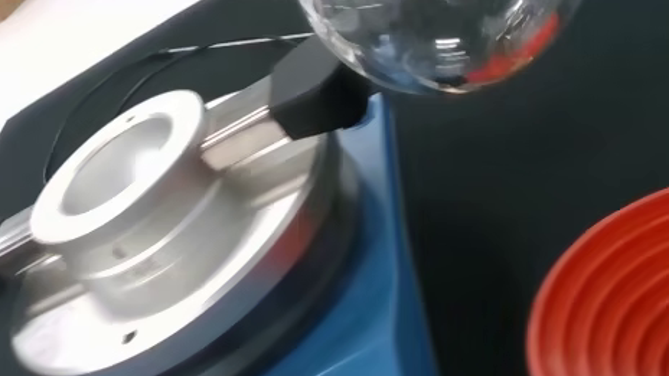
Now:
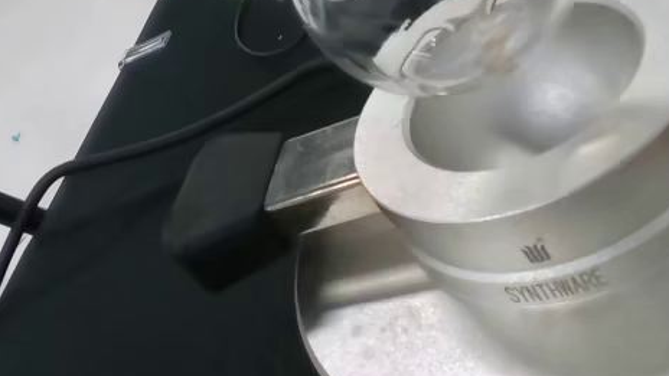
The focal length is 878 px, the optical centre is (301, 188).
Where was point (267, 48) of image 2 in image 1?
hidden
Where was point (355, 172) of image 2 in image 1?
[30, 228]
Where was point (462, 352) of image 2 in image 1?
[91, 321]
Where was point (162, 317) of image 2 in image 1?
out of view
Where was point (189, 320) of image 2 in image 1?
out of view
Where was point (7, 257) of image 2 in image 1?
out of view
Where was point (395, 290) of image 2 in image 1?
[66, 299]
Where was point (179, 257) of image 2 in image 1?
out of view
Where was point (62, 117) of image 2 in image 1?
out of view
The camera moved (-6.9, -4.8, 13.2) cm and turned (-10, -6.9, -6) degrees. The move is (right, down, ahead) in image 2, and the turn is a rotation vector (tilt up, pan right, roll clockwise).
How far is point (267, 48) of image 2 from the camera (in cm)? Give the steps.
Same point in image 1: hidden, so can't triangulate
Estimated depth ≈ 55.0 cm
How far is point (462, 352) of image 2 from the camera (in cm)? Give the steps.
Same point in image 1: (91, 321)
Lens distortion: small
With the camera's turn undone = (91, 321) rotated by (10, 6.9, 6) degrees = (197, 149)
Shift in x = 197 - 462 = -265 px
Pixels from centre = 197 - 301 = -104 px
Depth = (focal length × move right - pixels from centre × move ahead) / shift = (878 × (-6.9) - (-104) × 13.2) / (-265) = (-6058.2 - (-1372.8)) / (-265) = -4685.4 / (-265) = 17.7 cm
